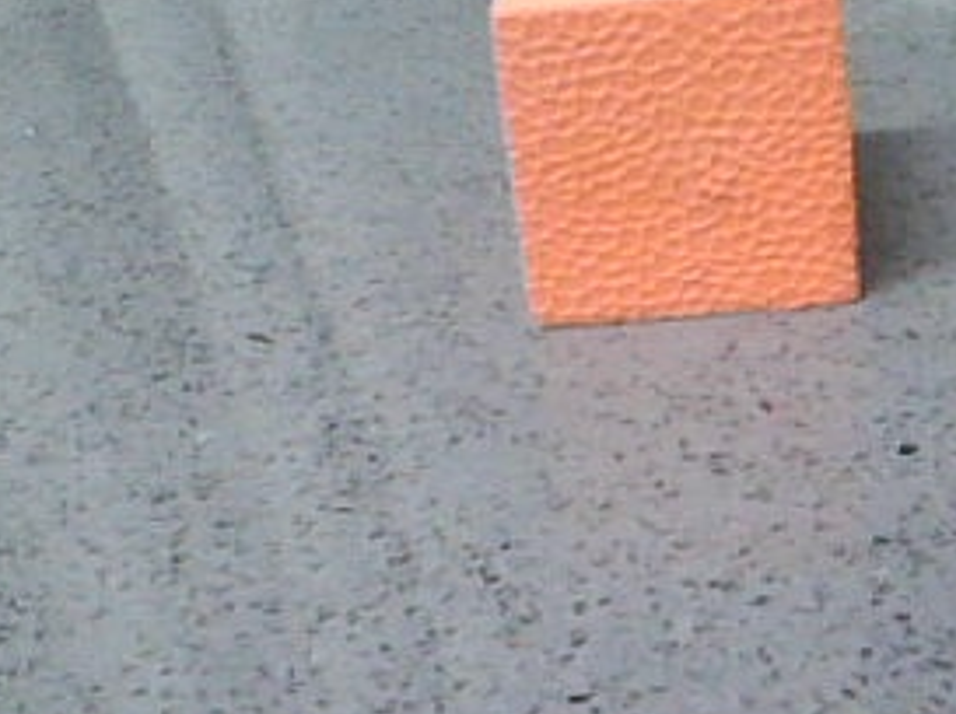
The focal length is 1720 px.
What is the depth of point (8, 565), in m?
0.269
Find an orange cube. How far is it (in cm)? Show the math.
Pixel: (670, 26)
Endpoints: (505, 119), (847, 91)
Size in the image = √((847 − 505)² + (119 − 91)²) = 343 px
True size ≈ 5.9 cm
Depth = focal length × true size ÷ size in the image = 1720 × 5.9 ÷ 343 = 29.6 cm
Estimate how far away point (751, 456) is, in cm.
27.7
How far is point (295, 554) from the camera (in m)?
0.265
